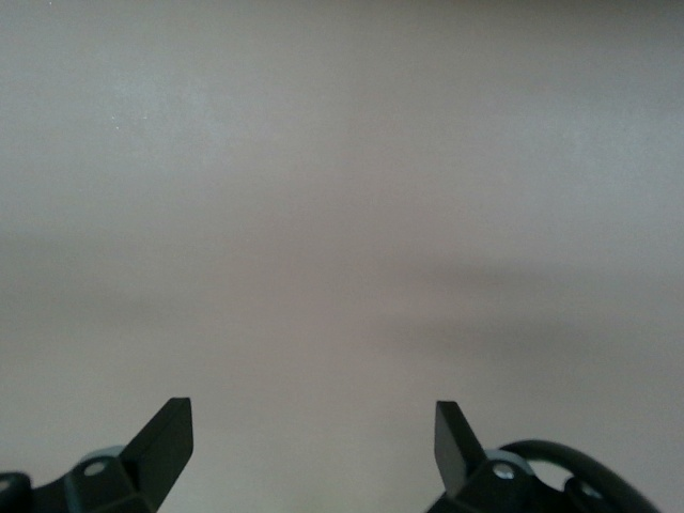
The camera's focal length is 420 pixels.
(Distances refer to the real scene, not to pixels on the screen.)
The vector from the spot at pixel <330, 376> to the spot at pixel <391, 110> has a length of 36.5 centimetres.
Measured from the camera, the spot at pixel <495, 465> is 10.7 centimetres away.
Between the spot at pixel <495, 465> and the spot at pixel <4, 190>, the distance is 66.2 centimetres.
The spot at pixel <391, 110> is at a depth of 51.2 centimetres.
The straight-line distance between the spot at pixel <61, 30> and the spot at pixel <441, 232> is 53.1 centimetres.
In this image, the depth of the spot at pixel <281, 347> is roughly 57.4 centimetres.
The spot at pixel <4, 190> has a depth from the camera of 53.5 centimetres.
